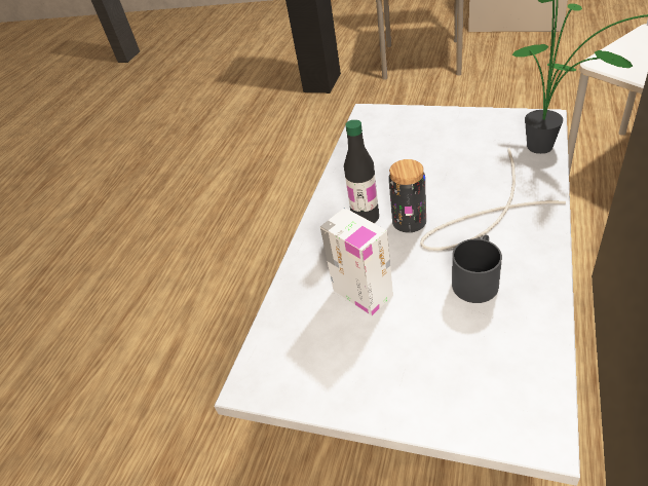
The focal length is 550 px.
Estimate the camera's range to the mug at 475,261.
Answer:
100.0 centimetres
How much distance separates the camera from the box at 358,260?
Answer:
88.8 centimetres
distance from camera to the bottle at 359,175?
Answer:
105.4 centimetres
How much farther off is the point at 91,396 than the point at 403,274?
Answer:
65.6 centimetres
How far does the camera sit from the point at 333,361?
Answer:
92.0 centimetres
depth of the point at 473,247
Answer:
97.5 centimetres
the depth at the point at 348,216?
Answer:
92.6 centimetres
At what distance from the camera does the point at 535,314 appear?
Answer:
92.3 centimetres
